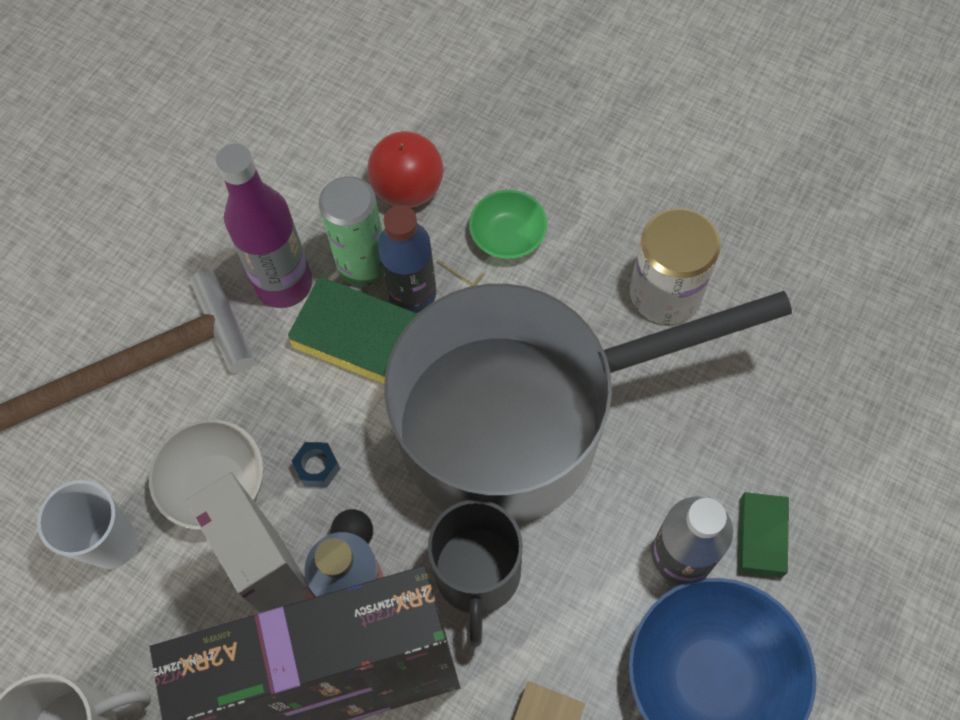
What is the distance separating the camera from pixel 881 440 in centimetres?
107.7

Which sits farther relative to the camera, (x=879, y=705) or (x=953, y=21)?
(x=953, y=21)

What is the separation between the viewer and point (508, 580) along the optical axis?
3.080ft

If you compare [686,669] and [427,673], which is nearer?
[427,673]

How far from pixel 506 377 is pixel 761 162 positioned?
0.370 meters

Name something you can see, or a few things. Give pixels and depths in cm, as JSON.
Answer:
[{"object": "hammer", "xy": [143, 355], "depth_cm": 110.1}, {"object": "sponge", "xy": [349, 328], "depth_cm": 110.3}]

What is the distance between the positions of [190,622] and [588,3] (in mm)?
802

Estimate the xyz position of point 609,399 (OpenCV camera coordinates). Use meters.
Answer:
(0.113, 0.034, 0.976)

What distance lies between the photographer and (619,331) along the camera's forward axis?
3.697ft

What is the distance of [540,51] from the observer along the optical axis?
1.262 m

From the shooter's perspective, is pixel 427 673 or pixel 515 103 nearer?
pixel 427 673

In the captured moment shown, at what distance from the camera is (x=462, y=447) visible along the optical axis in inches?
42.46

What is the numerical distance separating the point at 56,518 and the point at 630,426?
0.535 meters

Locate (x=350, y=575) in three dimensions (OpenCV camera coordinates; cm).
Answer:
(-10.6, 17.7, 92.1)

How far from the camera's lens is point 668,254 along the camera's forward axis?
3.398ft

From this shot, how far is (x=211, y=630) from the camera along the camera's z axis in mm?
752

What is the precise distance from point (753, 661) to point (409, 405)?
39.7 cm

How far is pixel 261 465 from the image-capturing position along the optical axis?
1.041m
